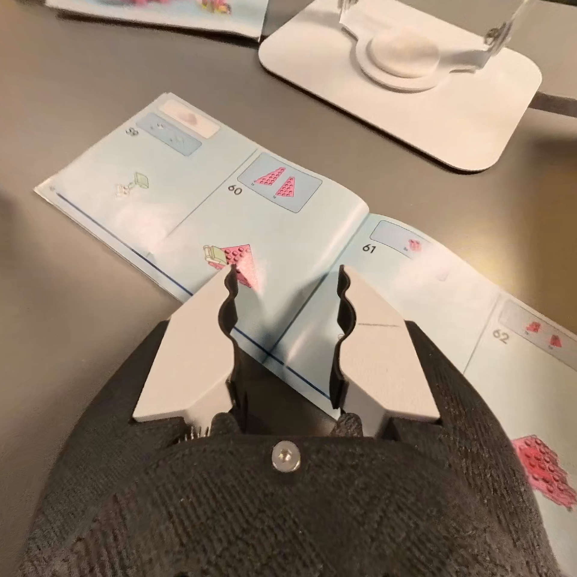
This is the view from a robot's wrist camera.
how far away is the surface at (164, 49) from the open instruction booklet at (271, 224) -> approx. 212 mm
Between the surface at (177, 56) and the surface at (254, 367), which is nearer the lens? -> the surface at (254, 367)
Which is at a greater distance from the camera, the surface at (174, 145) or the open instruction booklet at (271, 224)? -> the surface at (174, 145)
distance the surface at (305, 532) and the surface at (174, 145) -> approx. 226 mm
Find the distance between the surface at (177, 56) and the surface at (355, 114). -> approx. 168 mm
the surface at (305, 532) vs the surface at (548, 300), which is further away -> the surface at (548, 300)
For this image, determine the depth of the surface at (164, 49). -> approx. 220 mm
In this photo, does the surface at (355, 114) lie less than 400 mm from the point the shot was taken from? -> yes
